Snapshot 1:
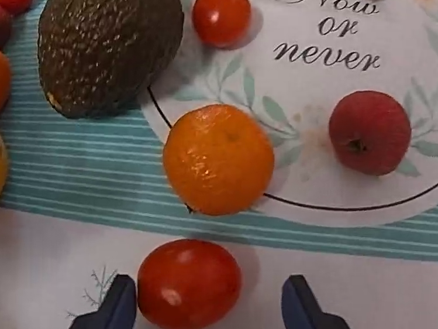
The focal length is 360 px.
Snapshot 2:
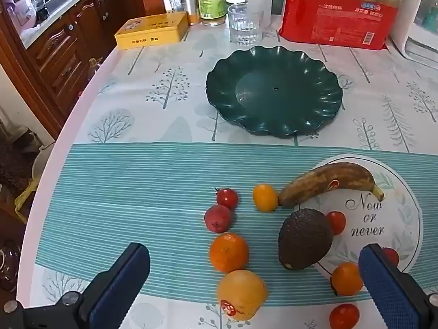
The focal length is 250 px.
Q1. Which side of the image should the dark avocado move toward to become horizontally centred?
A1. Left.

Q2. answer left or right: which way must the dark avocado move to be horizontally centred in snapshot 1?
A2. Right.

